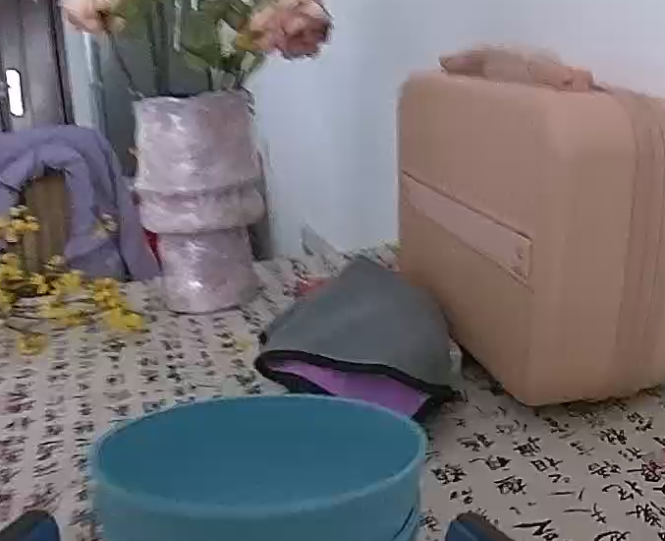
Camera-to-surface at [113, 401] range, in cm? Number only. 59.6
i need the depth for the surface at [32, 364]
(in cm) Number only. 68.3
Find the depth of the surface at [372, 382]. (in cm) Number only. 52.3
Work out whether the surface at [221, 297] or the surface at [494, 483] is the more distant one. surface at [221, 297]
